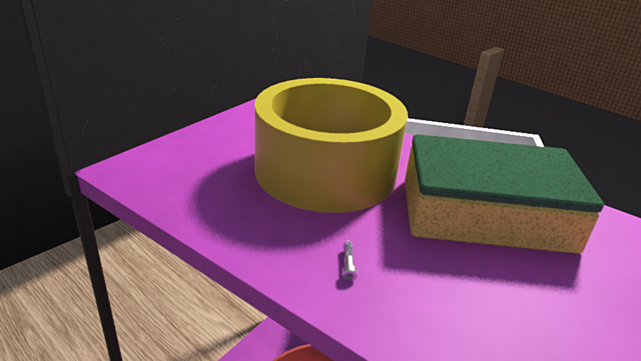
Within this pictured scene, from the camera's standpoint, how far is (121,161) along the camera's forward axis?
1.090 ft

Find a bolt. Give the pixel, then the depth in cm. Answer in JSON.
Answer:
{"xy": [348, 263], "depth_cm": 25.3}

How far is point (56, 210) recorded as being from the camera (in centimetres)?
92.7

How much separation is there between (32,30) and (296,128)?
0.346 meters

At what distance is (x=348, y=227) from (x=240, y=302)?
15.43 inches

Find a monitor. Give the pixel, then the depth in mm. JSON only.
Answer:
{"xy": [176, 62], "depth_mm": 614}

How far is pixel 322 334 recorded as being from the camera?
0.734 feet

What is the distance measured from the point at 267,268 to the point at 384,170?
9.5 cm

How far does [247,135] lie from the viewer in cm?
37.7

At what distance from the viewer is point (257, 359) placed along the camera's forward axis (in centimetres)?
55.2

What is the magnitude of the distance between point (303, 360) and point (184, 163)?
27.7 centimetres

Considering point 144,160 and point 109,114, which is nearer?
point 144,160

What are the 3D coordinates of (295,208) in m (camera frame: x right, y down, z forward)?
(-0.015, 0.017, 0.301)

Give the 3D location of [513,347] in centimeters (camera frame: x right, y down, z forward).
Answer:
(8.6, 7.5, 22.2)

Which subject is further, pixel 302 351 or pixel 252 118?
pixel 302 351

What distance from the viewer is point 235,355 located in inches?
21.82

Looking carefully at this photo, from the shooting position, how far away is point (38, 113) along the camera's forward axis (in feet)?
2.723

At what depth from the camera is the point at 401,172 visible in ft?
1.131

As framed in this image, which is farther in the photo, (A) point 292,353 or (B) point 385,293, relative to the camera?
(A) point 292,353

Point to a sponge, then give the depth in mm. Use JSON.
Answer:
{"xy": [498, 195], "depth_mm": 264}
